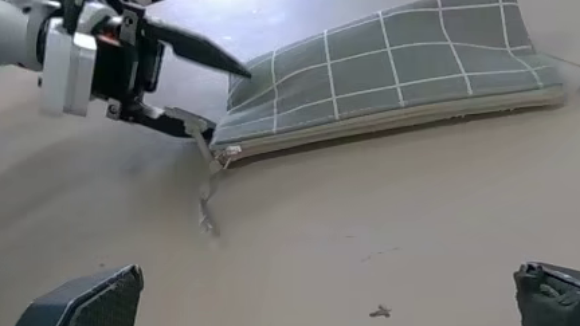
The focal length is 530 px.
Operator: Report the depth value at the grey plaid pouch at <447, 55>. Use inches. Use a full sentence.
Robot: The z-distance from the camera to the grey plaid pouch at <447, 55> is 12.5 inches.
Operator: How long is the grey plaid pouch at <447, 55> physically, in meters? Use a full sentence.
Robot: The longest side of the grey plaid pouch at <447, 55> is approximately 0.193 meters.
